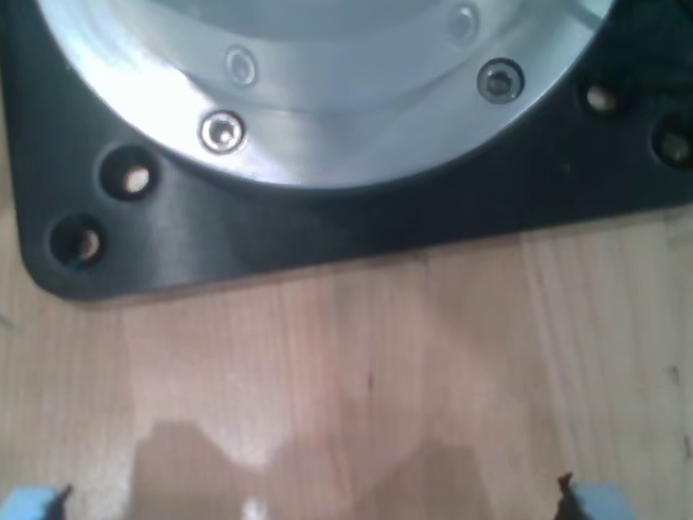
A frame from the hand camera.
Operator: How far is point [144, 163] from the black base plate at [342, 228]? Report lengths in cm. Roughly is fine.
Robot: 5 cm
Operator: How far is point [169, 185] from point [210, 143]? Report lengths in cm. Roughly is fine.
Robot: 2 cm
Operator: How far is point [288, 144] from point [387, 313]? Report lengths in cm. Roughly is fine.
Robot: 4 cm
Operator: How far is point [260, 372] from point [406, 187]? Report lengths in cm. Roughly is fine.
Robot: 5 cm
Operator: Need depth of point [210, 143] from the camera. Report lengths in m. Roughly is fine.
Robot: 0.16 m
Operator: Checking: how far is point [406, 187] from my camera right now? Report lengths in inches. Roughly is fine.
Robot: 6 in
